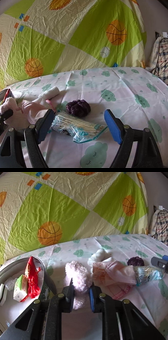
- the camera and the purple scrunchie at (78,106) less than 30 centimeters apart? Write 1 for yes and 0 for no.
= 1
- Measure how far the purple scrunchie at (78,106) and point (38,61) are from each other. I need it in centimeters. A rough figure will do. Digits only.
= 40
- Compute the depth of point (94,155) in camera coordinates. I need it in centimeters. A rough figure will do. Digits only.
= 10
